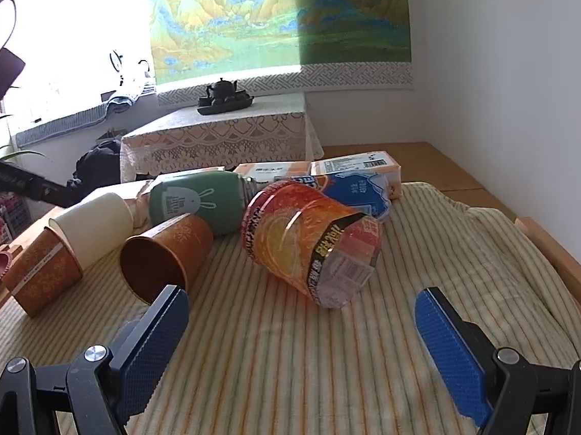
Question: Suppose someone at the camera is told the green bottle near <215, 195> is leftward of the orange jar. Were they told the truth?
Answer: yes

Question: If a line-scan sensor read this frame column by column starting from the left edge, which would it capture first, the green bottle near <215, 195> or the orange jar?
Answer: the green bottle

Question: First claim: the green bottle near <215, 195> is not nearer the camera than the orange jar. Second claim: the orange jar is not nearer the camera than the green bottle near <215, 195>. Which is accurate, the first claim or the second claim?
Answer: the first claim

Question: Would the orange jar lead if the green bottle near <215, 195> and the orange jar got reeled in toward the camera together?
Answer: yes

